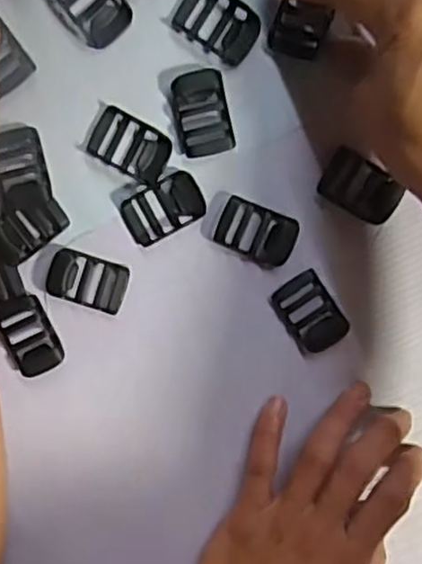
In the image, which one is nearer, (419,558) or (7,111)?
(7,111)

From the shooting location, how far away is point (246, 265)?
34.8cm

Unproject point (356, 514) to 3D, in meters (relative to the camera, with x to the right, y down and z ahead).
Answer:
(0.071, 0.112, 0.329)

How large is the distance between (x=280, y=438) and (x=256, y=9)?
0.679 ft

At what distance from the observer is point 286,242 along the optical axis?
1.127 feet

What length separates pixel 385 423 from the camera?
34.2cm

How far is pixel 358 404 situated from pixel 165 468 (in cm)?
10.4

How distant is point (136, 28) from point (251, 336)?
15.8cm

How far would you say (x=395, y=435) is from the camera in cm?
34.2

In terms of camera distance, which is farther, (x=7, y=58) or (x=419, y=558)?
(x=419, y=558)

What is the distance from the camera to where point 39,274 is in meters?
0.341

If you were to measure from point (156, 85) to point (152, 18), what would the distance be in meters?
0.030

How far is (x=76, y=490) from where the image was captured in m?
0.354

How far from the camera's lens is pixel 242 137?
34.4 centimetres

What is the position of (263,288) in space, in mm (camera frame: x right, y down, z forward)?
(26, 4, 350)

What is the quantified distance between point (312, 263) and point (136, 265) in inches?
3.43

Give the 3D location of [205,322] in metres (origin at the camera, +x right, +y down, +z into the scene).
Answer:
(-0.003, 0.021, 0.350)

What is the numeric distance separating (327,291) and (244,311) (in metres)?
0.042

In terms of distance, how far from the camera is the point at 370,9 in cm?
28.8

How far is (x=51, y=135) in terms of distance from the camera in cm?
33.8
